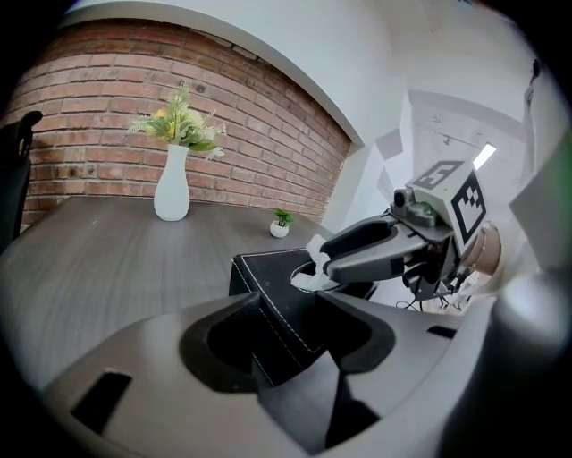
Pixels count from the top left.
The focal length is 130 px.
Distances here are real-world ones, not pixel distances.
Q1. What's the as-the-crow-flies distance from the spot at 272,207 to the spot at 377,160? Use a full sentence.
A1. The distance separating the spot at 272,207 and the spot at 377,160 is roughly 102.6 centimeters.

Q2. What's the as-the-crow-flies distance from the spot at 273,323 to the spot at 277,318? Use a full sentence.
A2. The distance separating the spot at 273,323 and the spot at 277,318 is roughly 0.9 centimeters.

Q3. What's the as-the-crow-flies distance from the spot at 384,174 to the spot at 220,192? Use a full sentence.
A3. The distance separating the spot at 384,174 and the spot at 220,192 is roughly 185.2 centimeters.

